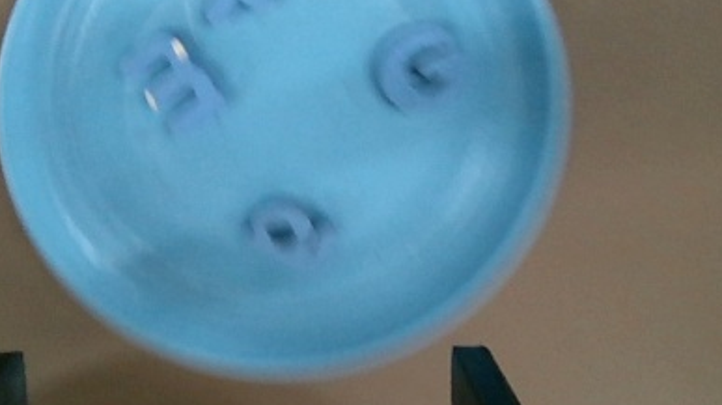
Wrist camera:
required gripper move to reach the blue plate near x=508, y=209 (mm; use signs: + is left and up and forward) ... (-95, 6, 108)
